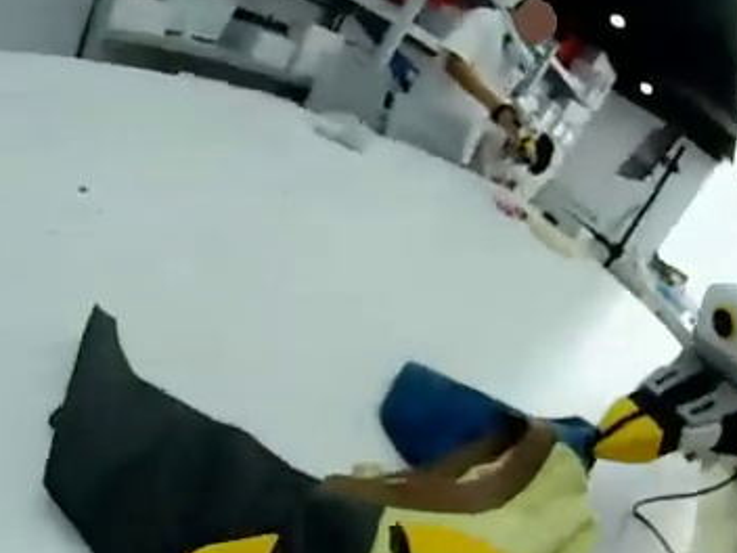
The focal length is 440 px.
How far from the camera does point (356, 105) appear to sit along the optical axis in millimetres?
2316

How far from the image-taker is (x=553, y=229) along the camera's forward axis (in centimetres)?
153.1

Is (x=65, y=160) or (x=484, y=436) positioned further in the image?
(x=65, y=160)

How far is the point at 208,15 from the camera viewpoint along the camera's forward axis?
1868mm

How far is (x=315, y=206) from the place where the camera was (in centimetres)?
55.0

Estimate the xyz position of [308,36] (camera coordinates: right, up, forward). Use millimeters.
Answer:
(-294, 1292, 2124)

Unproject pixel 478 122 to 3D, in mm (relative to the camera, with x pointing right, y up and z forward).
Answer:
(432, 606, 1636)

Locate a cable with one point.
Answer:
(700,493)

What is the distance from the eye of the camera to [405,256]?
0.565 m

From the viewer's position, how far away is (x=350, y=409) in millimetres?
283

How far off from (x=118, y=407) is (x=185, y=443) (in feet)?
0.123

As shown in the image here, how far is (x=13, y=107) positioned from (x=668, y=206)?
581.5cm

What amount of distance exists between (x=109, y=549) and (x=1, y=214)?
26.6 cm

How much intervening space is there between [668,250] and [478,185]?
4.376 meters

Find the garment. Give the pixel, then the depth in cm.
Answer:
[162, 472], 17.3 cm

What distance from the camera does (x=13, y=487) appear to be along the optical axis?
0.127m

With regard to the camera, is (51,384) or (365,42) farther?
(365,42)

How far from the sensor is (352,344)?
1.139 ft
